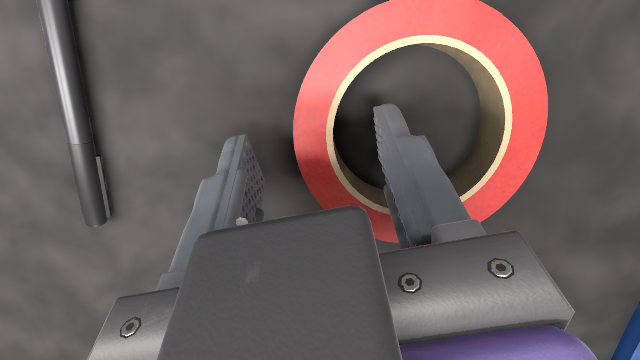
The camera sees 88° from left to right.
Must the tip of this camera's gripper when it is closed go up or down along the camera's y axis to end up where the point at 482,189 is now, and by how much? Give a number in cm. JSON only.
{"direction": "down", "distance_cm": 2.1}

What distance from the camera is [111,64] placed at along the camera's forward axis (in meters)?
0.166

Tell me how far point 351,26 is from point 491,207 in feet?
0.349

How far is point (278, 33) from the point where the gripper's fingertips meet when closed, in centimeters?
5.6

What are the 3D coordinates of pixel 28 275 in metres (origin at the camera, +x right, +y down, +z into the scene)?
(-0.186, 0.061, 0.212)

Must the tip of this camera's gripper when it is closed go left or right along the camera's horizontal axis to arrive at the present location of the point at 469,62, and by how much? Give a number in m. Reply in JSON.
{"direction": "right", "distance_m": 0.069}

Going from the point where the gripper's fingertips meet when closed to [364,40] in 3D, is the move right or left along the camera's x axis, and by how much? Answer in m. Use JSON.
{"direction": "right", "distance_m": 0.021}

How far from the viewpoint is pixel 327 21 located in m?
0.156

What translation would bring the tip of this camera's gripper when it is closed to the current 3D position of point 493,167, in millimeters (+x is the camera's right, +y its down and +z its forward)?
(82, 11, -4)

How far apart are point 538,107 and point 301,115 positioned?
0.103m

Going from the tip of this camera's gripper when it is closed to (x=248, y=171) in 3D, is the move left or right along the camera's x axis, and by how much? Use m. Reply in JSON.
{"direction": "left", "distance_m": 0.028}

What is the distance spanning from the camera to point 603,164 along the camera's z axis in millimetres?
177

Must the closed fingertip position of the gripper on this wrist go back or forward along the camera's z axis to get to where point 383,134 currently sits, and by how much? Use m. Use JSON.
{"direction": "back", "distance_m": 0.030}

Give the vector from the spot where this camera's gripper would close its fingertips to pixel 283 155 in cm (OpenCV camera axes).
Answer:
(-1.7, 0.3, 2.3)

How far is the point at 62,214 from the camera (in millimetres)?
196

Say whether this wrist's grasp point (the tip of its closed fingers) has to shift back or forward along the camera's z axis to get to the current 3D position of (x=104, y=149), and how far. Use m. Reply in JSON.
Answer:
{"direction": "forward", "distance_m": 0.024}

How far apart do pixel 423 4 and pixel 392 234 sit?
0.338ft

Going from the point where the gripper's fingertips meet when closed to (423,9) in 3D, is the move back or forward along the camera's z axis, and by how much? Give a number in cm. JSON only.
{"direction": "back", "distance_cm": 2.6}

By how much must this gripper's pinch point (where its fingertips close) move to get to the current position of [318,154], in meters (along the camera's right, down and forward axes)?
(0.002, 0.005, -0.004)

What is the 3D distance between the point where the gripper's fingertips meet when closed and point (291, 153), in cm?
2.6
